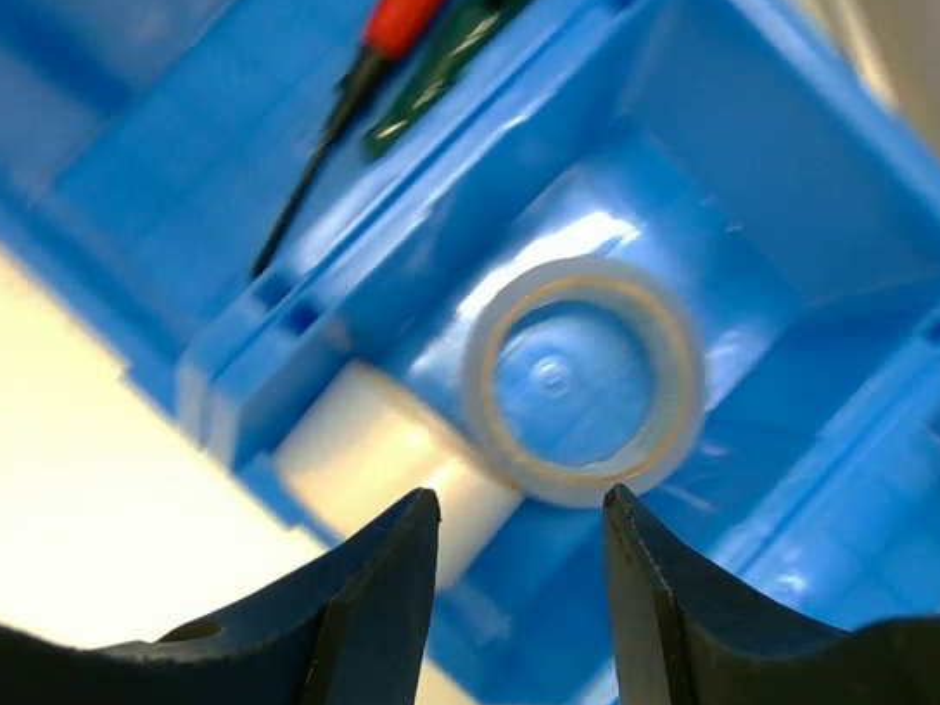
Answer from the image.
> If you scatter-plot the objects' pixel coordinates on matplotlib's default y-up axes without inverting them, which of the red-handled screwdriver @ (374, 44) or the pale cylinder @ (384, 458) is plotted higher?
the pale cylinder
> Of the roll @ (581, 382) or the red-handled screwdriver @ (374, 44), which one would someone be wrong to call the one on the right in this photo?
the red-handled screwdriver
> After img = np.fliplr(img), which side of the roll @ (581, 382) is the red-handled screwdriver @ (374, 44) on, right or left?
right
